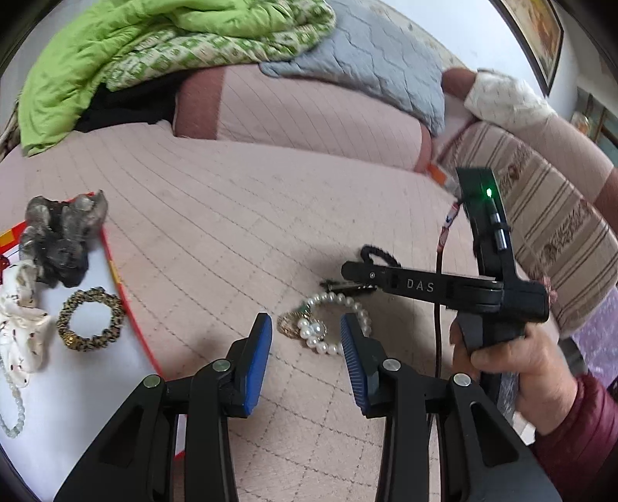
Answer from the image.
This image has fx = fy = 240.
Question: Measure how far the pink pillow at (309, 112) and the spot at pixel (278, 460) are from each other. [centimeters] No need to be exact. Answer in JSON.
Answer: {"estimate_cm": 61}

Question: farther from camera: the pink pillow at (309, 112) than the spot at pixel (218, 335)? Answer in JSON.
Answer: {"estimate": true}

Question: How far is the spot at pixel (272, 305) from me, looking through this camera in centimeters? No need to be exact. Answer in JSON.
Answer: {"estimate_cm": 20}

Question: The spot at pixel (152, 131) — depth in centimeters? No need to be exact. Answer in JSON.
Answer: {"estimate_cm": 38}

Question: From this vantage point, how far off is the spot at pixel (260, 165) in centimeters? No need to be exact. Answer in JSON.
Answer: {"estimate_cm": 39}

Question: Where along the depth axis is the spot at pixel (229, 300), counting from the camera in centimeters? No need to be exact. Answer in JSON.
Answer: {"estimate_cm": 19}

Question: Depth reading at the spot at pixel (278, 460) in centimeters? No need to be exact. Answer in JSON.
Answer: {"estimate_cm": 11}

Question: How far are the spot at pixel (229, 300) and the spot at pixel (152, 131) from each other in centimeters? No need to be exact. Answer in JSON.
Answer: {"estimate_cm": 44}

